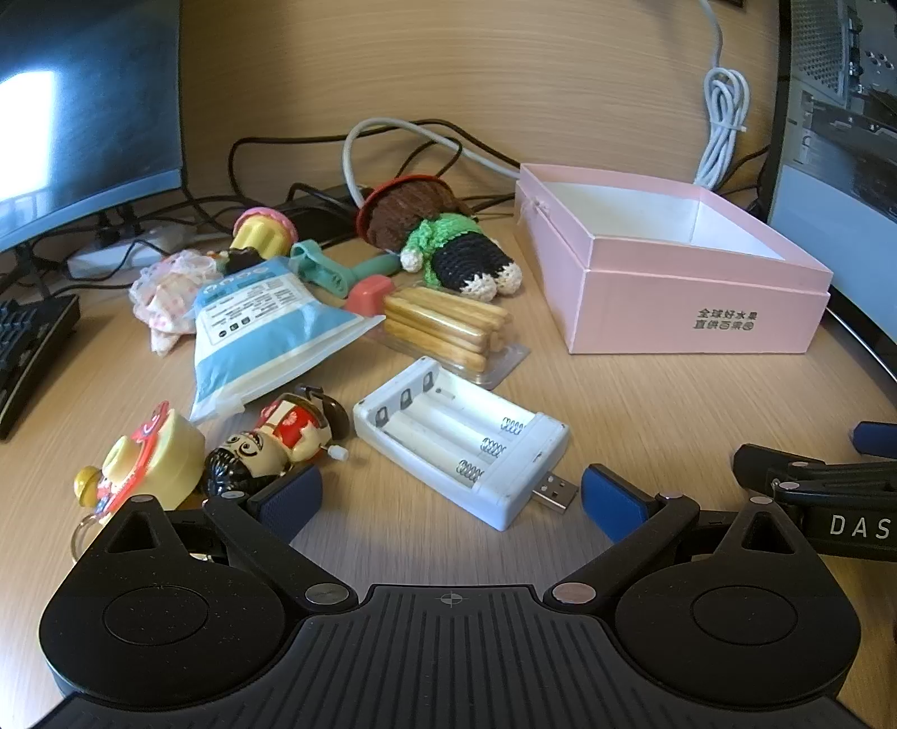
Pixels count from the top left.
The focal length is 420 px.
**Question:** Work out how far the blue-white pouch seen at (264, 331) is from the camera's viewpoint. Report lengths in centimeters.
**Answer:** It's roughly 17.7 cm from the lens.

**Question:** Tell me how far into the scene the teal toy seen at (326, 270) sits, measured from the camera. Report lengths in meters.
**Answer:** 0.277 m from the camera.

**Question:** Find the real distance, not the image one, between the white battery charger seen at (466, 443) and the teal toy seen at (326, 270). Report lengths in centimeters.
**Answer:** I'd say 17.6 cm.

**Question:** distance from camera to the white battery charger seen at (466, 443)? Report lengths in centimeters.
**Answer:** 16.5 cm or so.

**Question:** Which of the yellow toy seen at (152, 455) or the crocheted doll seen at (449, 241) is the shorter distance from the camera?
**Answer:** The yellow toy is nearer.

